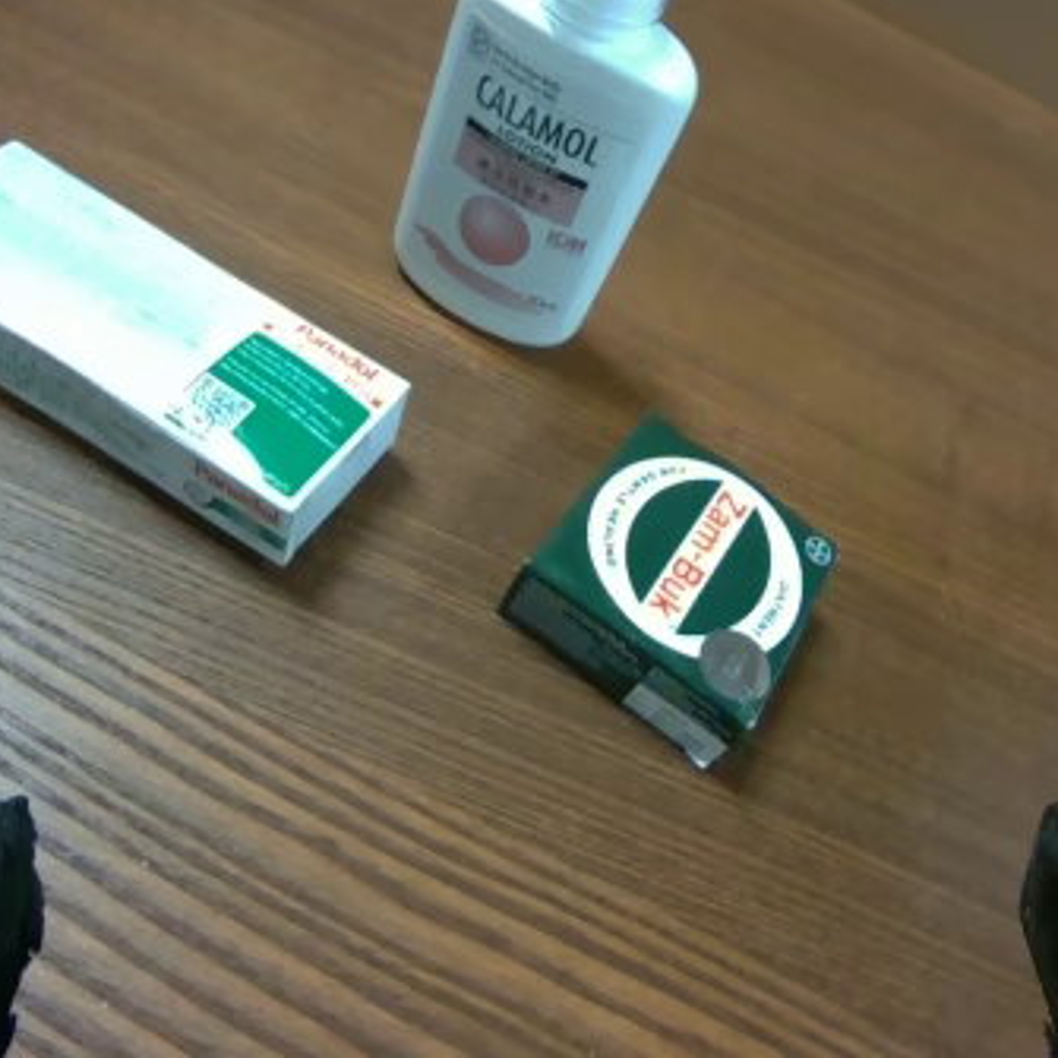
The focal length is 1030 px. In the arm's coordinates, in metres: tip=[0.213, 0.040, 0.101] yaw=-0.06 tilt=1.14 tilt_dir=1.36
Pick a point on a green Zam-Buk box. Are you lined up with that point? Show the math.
Green Zam-Buk box: pixel (667, 589)
Spot straight below the gripper: (326, 1053)
Offset right in the picture ≈ 0.063 m
Offset up in the picture ≈ 0.096 m
Picture right, in the arm's axes = (cos(yaw), sin(yaw)) = (cos(-0.06), sin(-0.06)) = (0.998, -0.060)
Picture up, in the arm's axes = (-sin(yaw), cos(yaw)) = (0.060, 0.998)
Move = offset right × picture right + offset up × picture up = 0.063 × (0.998, -0.060) + 0.096 × (0.060, 0.998) = (0.069, 0.092) m
Target = tip + move = (0.213, 0.040) + (0.069, 0.092) = (0.282, 0.132) m
Distance to move = √(0.069² + 0.092²) = 0.115 m
Lined up (within 0.02 m)? 0.115 ≥ 0.02, so no
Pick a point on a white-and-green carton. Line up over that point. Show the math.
White-and-green carton: pixel (7, 263)
Spot straight below the gripper: (326, 1053)
Offset right in the picture ≈ -0.096 m
Offset up in the picture ≈ 0.150 m
Picture right, in the arm's axes = (cos(yaw), sin(yaw)) = (cos(-0.06), sin(-0.06)) = (0.998, -0.060)
Picture up, in the arm's axes = (-sin(yaw), cos(yaw)) = (0.060, 0.998)
Move = offset right × picture right + offset up × picture up = -0.096 × (0.998, -0.060) + 0.150 × (0.060, 0.998) = (-0.087, 0.155) m
Target = tip + move = (0.213, 0.040) + (-0.087, 0.155) = (0.126, 0.195) m
Distance to move = √((-0.087)² + 0.155²) = 0.178 m
Lined up before the move (within 0.02 m)? 0.178 ≥ 0.02, so no
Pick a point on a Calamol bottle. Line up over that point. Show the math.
Calamol bottle: pixel (570, 77)
Spot straight below the gripper: (326, 1053)
Offset right in the picture ≈ 0.018 m
Offset up in the picture ≈ 0.190 m
Picture right, in the arm's axes = (cos(yaw), sin(yaw)) = (cos(-0.06), sin(-0.06)) = (0.998, -0.060)
Picture up, in the arm's axes = (-sin(yaw), cos(yaw)) = (0.060, 0.998)
Move = offset right × picture right + offset up × picture up = 0.018 × (0.998, -0.060) + 0.190 × (0.060, 0.998) = (0.029, 0.189) m
Target = tip + move = (0.213, 0.040) + (0.029, 0.189) = (0.242, 0.229) m
Distance to move = √(0.029² + 0.189²) = 0.191 m
Lined up before the move (within 0.02 m)? 0.191 ≥ 0.02, so no
